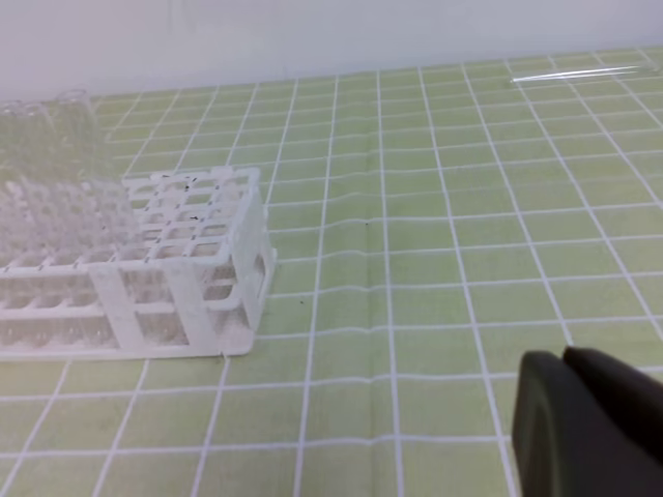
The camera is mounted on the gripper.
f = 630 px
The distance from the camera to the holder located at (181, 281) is 31.5 centimetres.
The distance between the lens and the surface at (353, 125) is 59.6 centimetres.
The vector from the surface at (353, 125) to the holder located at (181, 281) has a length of 32.9 centimetres.
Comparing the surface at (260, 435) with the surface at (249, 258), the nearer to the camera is the surface at (260, 435).
